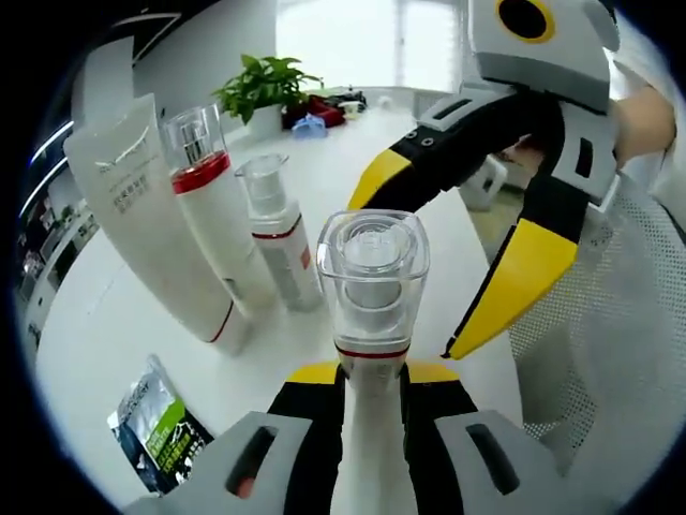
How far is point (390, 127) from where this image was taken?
72.5 cm

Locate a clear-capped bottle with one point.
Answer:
[372,281]

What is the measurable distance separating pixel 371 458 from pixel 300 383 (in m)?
0.080

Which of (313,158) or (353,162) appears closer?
(353,162)

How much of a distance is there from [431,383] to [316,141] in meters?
0.674

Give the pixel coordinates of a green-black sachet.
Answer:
[159, 427]

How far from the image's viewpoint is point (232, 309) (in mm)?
145

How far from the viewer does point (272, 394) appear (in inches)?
5.21

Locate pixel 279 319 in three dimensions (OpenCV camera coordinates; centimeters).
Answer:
(-7.2, 4.6, 17.8)

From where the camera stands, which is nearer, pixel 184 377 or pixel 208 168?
pixel 208 168

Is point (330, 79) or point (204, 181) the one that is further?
point (330, 79)

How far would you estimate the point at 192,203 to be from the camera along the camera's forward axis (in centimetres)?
10.1

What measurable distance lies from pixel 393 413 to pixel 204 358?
0.158 m

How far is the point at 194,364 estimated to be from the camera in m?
0.140

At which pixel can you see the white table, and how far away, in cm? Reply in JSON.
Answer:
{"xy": [354, 161], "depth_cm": 43.3}

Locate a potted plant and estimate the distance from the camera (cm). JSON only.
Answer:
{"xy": [261, 86], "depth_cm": 52.2}

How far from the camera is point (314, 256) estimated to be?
9.08 inches

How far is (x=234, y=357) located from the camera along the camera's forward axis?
0.490 ft

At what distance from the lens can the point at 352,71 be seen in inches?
57.50

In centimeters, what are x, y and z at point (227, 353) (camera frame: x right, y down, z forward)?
(-10.7, 6.9, 14.4)

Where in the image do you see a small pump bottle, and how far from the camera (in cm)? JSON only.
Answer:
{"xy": [277, 232], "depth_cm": 12.0}

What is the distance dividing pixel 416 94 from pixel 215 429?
5.027 ft

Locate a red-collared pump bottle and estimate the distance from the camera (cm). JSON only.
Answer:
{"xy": [209, 220], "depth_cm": 11.4}
